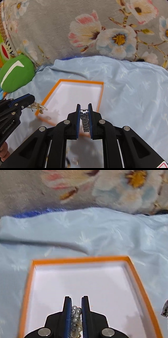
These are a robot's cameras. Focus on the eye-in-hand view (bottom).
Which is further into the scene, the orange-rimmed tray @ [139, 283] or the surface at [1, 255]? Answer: The surface at [1, 255].
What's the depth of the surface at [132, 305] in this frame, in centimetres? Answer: 27.7 centimeters.
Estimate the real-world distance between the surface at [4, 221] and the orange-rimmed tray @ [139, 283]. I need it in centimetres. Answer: 35.3 centimeters.
